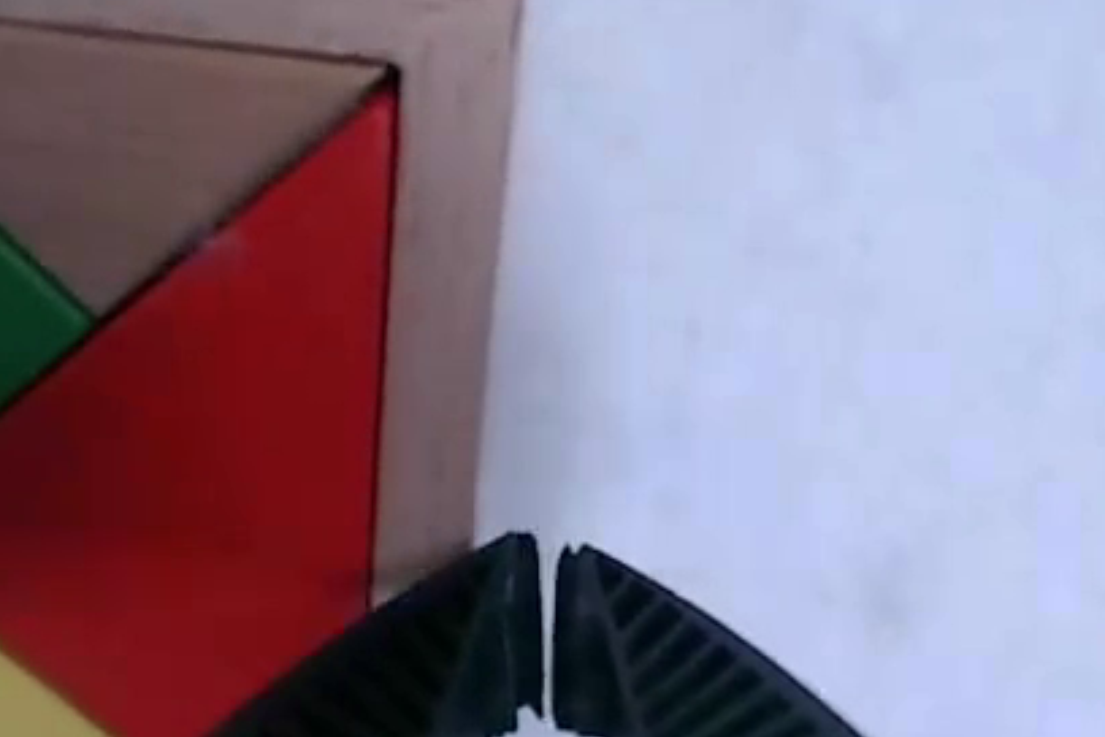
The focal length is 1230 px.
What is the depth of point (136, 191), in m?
0.13
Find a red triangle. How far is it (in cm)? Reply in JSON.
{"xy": [150, 532], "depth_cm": 14.5}
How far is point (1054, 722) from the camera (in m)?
0.17
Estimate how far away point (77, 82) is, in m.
0.13
